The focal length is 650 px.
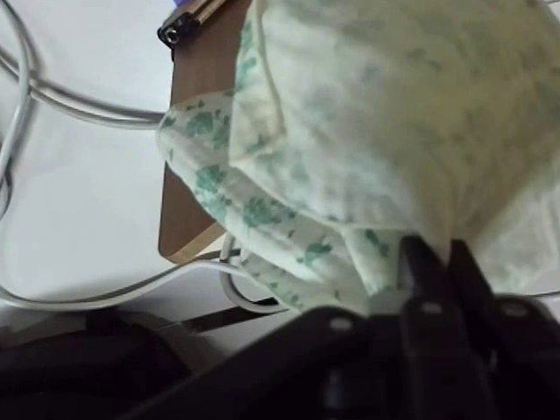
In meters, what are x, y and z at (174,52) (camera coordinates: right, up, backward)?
(-0.085, 0.128, -0.534)

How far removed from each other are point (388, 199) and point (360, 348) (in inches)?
1.82

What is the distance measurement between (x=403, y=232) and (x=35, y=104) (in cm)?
53.6

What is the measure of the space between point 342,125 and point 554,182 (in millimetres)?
57

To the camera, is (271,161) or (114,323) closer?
(271,161)

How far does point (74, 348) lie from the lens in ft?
2.242

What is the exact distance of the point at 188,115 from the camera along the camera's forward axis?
18.9 centimetres

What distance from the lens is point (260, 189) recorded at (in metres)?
0.172

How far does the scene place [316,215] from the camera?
0.528 feet

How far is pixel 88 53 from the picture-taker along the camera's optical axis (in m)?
0.586

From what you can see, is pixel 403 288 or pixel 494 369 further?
pixel 403 288

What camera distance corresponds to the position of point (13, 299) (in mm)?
729

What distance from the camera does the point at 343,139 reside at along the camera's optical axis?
15.4 cm

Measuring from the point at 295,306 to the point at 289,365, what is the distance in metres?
0.070

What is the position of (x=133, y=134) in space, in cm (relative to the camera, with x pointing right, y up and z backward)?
(-13.5, 7.0, -61.4)

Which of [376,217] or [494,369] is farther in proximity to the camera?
[376,217]

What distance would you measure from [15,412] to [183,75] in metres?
0.378

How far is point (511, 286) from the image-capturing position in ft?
0.558

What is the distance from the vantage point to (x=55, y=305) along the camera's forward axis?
0.722m

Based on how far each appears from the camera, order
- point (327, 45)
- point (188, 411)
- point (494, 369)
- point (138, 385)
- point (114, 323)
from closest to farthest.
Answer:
point (188, 411)
point (494, 369)
point (327, 45)
point (138, 385)
point (114, 323)

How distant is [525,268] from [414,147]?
48 millimetres

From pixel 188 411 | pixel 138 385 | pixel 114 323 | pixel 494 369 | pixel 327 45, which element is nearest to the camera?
pixel 188 411

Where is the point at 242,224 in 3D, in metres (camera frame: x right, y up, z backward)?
(-0.010, -0.004, -0.174)
